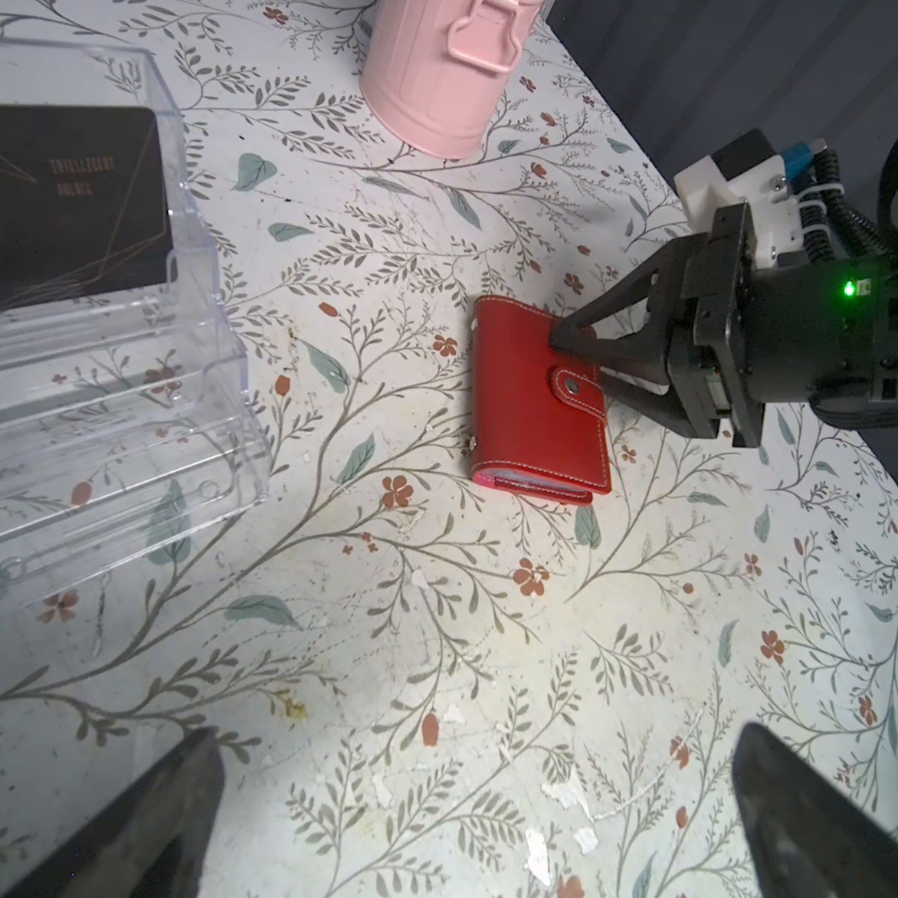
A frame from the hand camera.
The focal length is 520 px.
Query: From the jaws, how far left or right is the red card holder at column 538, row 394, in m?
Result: Right 0.037 m.
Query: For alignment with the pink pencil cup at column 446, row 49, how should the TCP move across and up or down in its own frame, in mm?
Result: Left 12 mm, then up 153 mm.
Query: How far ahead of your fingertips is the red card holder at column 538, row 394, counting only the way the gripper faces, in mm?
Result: Around 197 mm.
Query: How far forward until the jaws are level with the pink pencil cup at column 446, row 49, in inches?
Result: Around 12.0 in.
